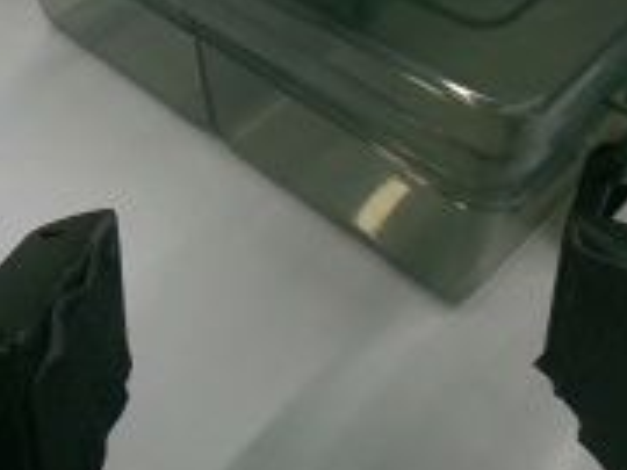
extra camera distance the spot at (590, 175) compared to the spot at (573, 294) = 36 mm
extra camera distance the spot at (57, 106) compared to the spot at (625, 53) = 57 mm
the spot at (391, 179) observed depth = 128 mm
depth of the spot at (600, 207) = 135 mm
